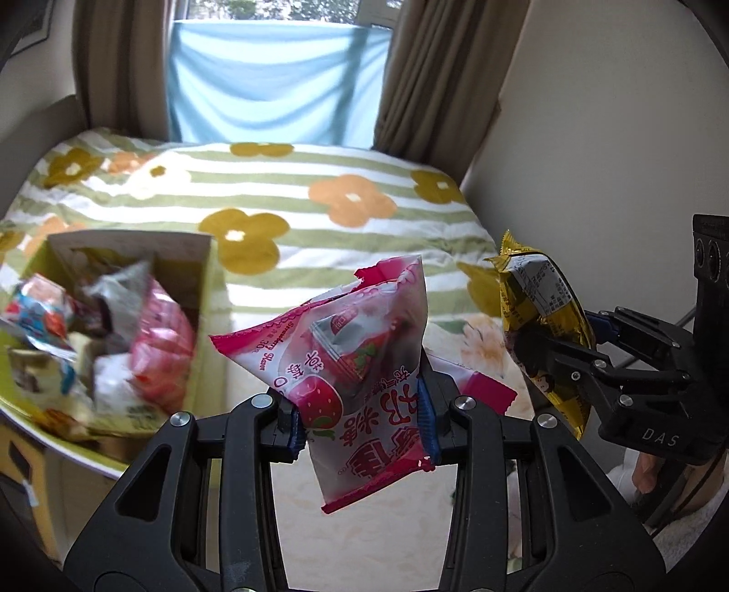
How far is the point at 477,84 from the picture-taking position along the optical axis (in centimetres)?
97.9

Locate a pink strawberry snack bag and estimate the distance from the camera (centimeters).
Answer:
(355, 364), 9.1 centimeters

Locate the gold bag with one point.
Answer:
(542, 318)

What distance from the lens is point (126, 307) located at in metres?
0.22

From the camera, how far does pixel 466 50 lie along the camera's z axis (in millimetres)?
860

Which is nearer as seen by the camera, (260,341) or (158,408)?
(260,341)

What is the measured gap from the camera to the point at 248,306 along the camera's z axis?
0.58 meters

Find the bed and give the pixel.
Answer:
(364, 524)

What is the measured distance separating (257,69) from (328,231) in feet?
3.00

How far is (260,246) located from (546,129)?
1.04 m

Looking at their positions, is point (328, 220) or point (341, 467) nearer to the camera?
point (341, 467)

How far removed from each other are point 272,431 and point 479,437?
5.8 cm

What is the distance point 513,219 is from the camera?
98.8cm

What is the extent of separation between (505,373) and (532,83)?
3.608 ft

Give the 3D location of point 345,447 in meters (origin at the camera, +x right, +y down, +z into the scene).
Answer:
(-0.007, 0.060, 0.087)

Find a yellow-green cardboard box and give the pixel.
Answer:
(204,313)

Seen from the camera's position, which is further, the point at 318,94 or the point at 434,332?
the point at 318,94

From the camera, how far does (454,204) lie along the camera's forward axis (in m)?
1.02

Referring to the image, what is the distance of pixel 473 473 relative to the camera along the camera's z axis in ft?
0.17

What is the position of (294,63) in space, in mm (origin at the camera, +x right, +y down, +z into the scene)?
(-313, -979, 964)

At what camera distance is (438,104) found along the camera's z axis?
3.533 feet
